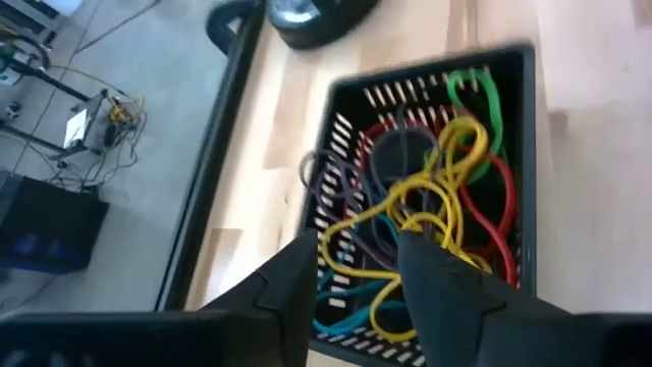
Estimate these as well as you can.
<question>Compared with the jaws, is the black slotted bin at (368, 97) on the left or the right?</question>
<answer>right</answer>
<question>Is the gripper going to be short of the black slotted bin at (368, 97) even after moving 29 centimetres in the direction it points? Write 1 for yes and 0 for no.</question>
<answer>0</answer>
